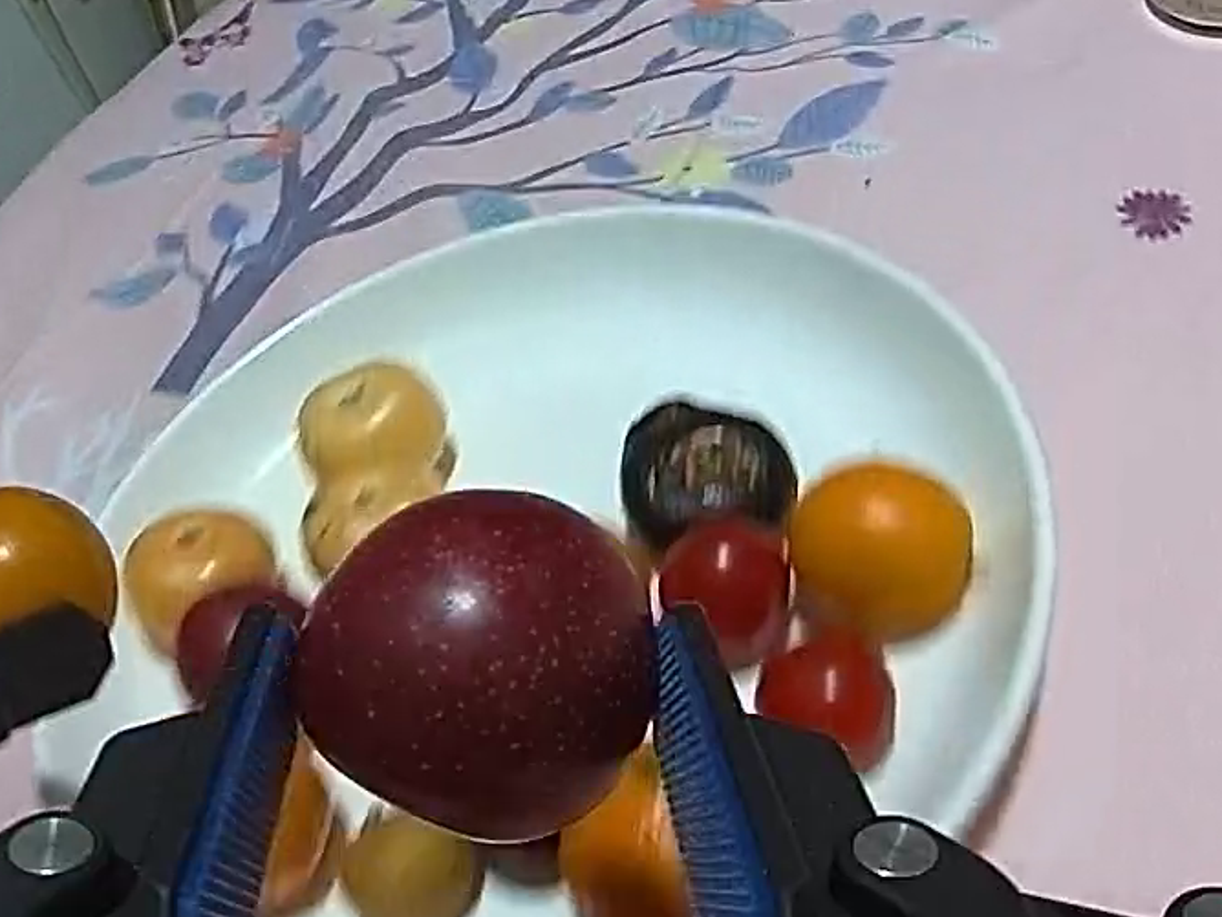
From the viewpoint of someone facing the lens, which side is the orange at [19, 562] on when compared to the dark red plum, left or right? -> right
If the arm carries something sideways from the dark red plum to the orange at [19, 562], which direction does it move across the picture, right or left? -> left
